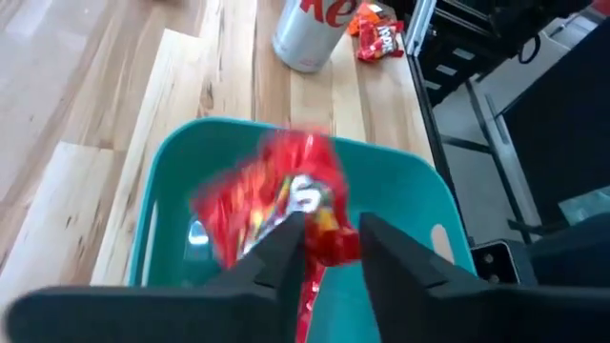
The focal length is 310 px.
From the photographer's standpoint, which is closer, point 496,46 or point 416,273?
point 416,273

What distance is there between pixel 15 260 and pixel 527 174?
90.78 inches

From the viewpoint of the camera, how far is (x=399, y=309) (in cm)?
7.2

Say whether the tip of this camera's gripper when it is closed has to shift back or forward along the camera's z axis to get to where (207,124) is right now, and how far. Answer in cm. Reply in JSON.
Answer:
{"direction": "forward", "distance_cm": 7.0}

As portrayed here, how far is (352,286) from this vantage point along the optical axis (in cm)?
25.5

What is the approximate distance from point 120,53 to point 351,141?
0.716 ft

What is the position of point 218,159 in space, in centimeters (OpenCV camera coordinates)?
(-5.9, -1.0, 20.6)

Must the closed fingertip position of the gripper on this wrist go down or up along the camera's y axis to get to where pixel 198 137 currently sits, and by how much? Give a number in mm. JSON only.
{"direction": "up", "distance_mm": 41}

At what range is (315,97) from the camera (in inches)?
13.46

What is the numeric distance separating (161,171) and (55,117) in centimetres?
12.9

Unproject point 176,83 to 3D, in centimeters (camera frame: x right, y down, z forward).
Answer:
(-11.8, -8.2, 27.9)

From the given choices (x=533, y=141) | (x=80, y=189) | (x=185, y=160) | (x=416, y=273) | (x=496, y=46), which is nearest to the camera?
(x=416, y=273)

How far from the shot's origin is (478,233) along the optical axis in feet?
5.36

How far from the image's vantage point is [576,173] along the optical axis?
1636 mm

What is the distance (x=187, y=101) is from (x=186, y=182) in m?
0.10

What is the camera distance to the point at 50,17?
0.26 m

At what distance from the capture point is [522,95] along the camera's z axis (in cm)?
203.5

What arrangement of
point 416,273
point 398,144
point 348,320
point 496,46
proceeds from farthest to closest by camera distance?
point 496,46 → point 398,144 → point 348,320 → point 416,273

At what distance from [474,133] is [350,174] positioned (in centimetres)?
213.5

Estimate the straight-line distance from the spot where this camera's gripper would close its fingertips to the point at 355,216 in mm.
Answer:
176

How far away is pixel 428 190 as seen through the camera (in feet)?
0.80

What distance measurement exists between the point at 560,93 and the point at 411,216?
6.999 feet

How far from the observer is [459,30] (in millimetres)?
548

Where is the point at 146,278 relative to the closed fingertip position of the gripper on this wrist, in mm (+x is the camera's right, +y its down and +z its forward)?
(-87, 31, 38)

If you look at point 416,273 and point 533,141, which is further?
point 533,141

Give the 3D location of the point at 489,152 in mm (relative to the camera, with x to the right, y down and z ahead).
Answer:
(1208, -141, 2029)

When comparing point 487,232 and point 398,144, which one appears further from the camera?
point 487,232
